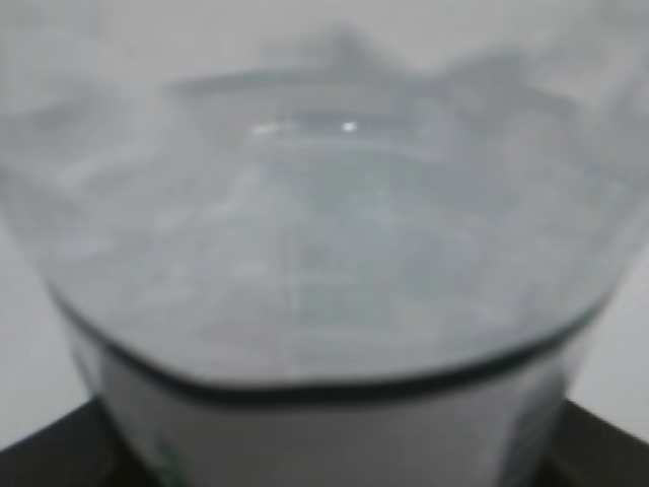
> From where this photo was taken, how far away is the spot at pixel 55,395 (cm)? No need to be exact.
~26 cm.
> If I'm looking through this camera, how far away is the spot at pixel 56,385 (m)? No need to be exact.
~0.27 m.
